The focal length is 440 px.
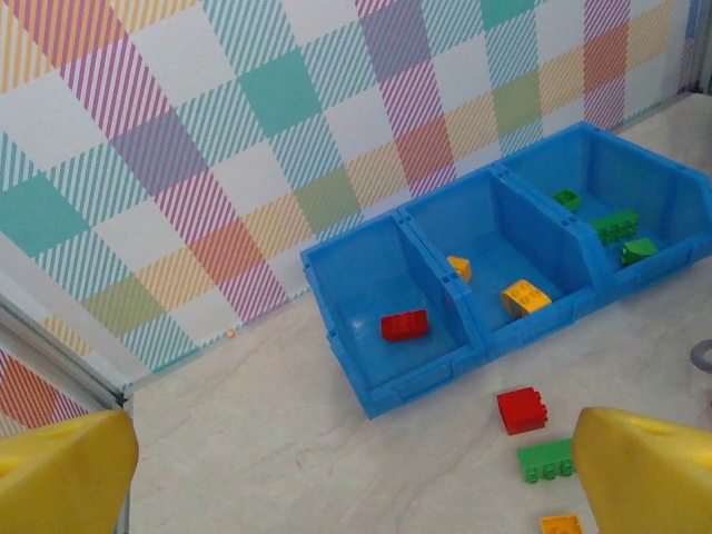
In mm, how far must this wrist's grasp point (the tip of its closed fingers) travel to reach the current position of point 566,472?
407

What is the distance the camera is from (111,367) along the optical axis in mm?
704

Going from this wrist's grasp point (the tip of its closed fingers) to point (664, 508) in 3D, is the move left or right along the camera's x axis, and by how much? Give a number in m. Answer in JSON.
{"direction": "right", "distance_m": 0.049}

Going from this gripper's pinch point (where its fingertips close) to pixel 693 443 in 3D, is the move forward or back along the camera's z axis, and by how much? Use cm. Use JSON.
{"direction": "back", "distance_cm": 2.1}

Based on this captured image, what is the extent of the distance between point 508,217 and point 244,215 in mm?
385

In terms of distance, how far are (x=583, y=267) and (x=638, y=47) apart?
503 mm

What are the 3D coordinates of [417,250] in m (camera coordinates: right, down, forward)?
(0.087, -0.023, 0.558)

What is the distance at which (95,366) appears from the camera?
27.26 inches

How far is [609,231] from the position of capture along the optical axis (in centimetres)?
58.1

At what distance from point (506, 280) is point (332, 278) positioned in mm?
249

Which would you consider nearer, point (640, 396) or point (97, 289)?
point (640, 396)

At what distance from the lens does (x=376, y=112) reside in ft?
2.083

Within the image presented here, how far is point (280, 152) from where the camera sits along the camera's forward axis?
61.7 cm

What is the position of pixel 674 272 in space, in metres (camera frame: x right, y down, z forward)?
(0.384, 0.004, 0.511)

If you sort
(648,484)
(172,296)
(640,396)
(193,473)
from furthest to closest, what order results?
1. (172,296)
2. (193,473)
3. (640,396)
4. (648,484)

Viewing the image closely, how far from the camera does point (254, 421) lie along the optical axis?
0.581 m

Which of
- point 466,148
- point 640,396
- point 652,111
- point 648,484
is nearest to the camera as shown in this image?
point 648,484

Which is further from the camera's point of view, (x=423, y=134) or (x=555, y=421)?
(x=423, y=134)

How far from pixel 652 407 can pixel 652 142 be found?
0.499 metres

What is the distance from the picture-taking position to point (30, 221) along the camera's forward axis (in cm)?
54.6

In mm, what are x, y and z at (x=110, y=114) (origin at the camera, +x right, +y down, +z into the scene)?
(-285, -184, 515)

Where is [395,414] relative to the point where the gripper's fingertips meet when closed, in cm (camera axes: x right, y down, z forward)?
(5.4, 14.0, 43.0)

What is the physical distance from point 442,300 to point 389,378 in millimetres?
120

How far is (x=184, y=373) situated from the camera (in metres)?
0.691

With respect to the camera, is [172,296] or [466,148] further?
[466,148]

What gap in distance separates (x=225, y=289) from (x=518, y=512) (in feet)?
1.657

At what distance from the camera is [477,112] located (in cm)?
69.5
